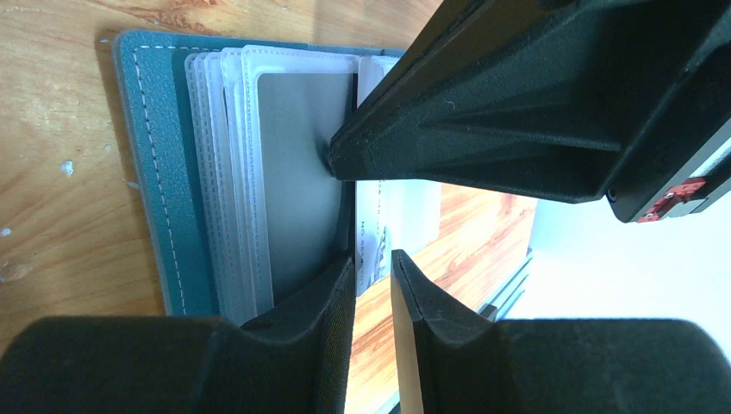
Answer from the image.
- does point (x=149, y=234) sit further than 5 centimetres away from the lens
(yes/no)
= yes
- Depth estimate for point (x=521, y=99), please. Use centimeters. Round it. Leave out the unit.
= 9
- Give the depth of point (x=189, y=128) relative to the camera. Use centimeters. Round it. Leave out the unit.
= 9
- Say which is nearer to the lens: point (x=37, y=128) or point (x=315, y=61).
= point (x=37, y=128)
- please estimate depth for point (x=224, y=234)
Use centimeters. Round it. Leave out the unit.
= 10
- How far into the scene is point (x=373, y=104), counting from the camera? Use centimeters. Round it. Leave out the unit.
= 10
